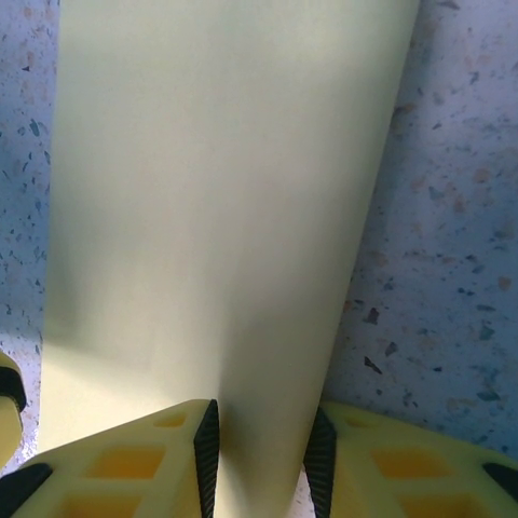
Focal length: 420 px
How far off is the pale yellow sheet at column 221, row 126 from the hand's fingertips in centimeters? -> The gap from the gripper tips to the pale yellow sheet at column 221, row 126 is around 6.5 cm.
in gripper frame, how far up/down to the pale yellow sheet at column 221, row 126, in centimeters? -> For the arm to point straight at the pale yellow sheet at column 221, row 126, its up/down shift in the gripper's own frame is 5.8 cm up.
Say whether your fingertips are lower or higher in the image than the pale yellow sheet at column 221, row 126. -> In the image, the fingertips appear lower than the pale yellow sheet at column 221, row 126.
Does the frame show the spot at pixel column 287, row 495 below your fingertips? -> Yes.
